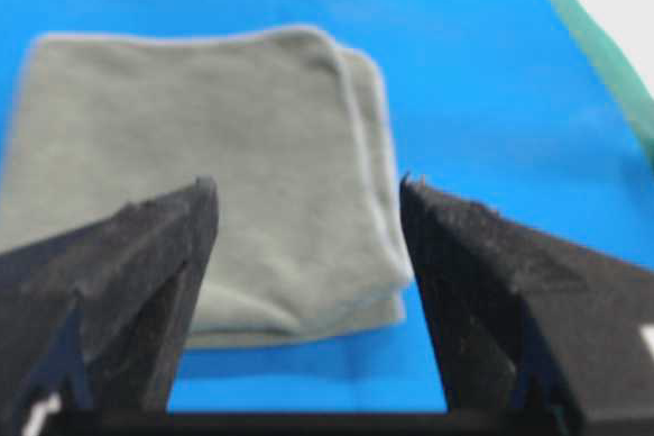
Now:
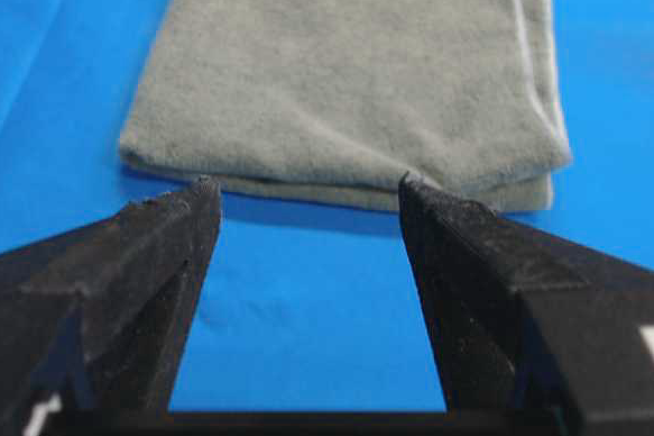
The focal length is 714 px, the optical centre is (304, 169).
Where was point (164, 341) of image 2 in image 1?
on the gripper
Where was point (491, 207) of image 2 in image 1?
[349, 326]
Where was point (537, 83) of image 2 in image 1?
[377, 190]
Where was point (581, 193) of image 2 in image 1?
hidden
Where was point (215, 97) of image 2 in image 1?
hidden
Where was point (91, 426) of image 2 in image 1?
on the gripper
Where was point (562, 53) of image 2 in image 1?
[400, 143]
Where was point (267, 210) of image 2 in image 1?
hidden
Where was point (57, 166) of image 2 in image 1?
out of view
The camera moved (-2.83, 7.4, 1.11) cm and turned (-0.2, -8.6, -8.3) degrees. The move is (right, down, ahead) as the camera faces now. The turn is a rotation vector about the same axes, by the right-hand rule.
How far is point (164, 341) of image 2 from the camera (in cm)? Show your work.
In image 1: it moves with the camera, so can't triangulate
Depth by eye ≈ 13.2 cm
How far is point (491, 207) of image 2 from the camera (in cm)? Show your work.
In image 1: (349, 326)
Lens distortion: small
Without the rotation = (349, 326) rotated by (0.2, 8.6, 8.3) degrees = (434, 339)
Parallax in y = 339 − 207 = 132 px
Pixels from centre = 339 − 169 = 170 px
Depth = (focal length × move down − pixels from centre × move ahead) ÷ parallax = (714 × 7.4 − 170 × 1.11) ÷ 132 = (5283.6 − 188.7) ÷ 132 = 5094.9 ÷ 132 = 38.6 cm
